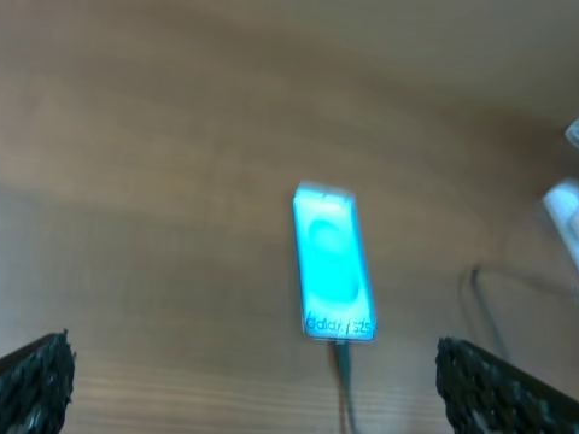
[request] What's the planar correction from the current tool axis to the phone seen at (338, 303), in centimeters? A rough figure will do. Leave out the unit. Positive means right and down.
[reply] [7, 15]
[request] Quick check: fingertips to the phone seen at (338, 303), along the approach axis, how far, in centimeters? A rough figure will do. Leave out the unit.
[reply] 21
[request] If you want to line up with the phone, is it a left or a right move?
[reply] right
